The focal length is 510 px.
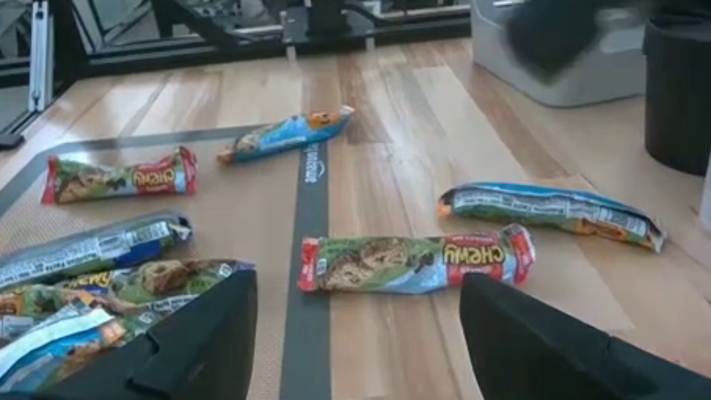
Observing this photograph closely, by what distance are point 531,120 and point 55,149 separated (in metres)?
0.473

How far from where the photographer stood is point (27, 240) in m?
0.365

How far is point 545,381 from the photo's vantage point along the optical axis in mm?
78

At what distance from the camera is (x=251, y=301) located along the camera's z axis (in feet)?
0.306

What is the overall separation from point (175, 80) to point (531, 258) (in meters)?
0.532

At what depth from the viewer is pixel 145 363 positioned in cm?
6.3

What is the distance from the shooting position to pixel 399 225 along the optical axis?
1.182 ft

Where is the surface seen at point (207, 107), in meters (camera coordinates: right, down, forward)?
(-0.168, -0.105, 0.569)

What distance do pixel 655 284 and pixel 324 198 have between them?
21.9cm

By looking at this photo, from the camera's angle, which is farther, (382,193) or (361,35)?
(361,35)

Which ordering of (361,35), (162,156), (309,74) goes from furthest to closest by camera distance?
(361,35), (309,74), (162,156)

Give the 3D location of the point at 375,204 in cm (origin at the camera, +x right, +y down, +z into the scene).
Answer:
(1.4, 0.4, 38.3)

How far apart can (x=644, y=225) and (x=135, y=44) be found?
0.701 metres

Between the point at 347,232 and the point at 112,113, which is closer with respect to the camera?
the point at 347,232

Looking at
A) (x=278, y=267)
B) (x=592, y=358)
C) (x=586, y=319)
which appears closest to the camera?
(x=592, y=358)

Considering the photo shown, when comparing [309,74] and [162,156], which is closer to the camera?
[162,156]

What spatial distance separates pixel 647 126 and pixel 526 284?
0.655 feet

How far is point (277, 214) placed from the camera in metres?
0.379

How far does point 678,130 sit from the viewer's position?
382mm

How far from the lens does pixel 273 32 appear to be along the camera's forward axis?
0.745 meters

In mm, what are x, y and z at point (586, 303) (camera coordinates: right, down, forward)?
(126, 57, 291)

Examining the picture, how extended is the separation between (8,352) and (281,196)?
216mm

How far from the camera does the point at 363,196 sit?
0.392 meters
